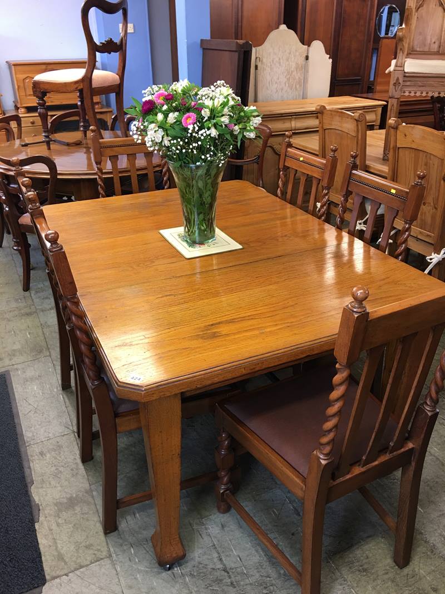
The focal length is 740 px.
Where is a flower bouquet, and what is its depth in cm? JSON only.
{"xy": [194, 142], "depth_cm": 231.3}
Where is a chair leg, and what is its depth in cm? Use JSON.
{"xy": [411, 487], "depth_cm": 214.3}
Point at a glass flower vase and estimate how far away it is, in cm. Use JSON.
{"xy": [198, 198], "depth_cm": 243.6}
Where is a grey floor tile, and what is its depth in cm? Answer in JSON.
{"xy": [64, 507], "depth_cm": 248.3}
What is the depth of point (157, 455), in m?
2.068
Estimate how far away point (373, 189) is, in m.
2.622
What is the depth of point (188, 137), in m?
2.304
